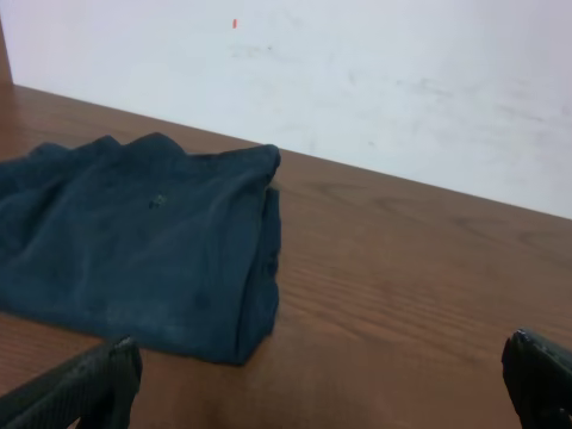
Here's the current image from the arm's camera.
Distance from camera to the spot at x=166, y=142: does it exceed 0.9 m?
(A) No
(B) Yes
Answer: (A)
